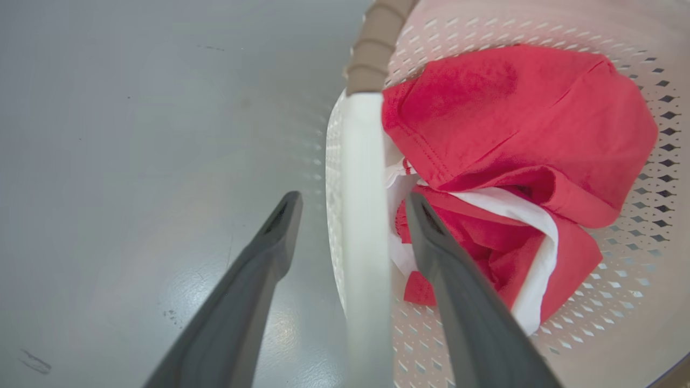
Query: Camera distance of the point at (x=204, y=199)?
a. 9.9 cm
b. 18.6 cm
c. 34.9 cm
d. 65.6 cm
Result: b
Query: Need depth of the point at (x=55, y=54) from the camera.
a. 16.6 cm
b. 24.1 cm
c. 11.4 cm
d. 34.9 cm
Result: a
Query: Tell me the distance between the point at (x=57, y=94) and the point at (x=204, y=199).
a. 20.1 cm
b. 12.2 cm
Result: b
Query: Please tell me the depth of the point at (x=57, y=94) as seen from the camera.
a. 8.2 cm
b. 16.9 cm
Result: b
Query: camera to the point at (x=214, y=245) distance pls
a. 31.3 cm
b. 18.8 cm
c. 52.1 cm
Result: b
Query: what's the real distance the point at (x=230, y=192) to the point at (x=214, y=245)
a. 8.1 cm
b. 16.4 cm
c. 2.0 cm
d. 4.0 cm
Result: d
